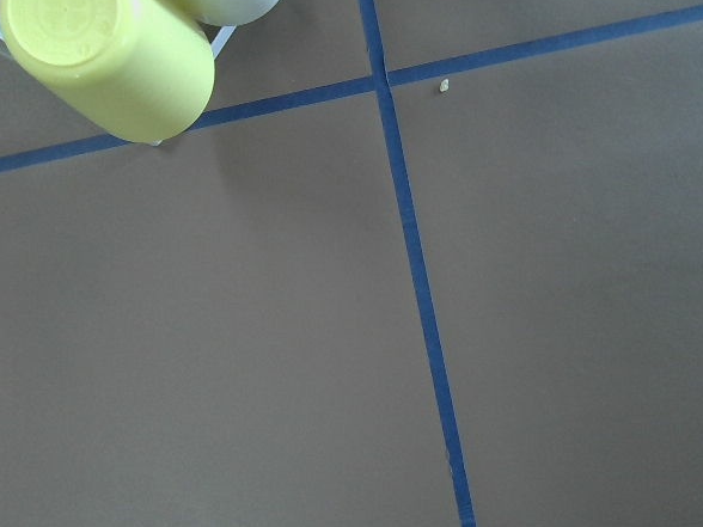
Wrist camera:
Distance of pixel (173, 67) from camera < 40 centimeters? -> Yes.
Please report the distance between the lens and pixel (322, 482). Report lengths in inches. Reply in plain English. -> Pixel (322, 482) sits 14.8 inches from the camera.
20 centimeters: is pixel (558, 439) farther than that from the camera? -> Yes.
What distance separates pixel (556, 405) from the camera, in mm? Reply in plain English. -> Measured from the camera, pixel (556, 405) is 369 millimeters away.
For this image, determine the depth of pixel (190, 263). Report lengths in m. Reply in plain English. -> The estimated depth of pixel (190, 263) from the camera is 0.373 meters.
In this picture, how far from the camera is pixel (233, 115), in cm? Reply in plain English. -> The estimated depth of pixel (233, 115) from the camera is 36.9 centimeters.
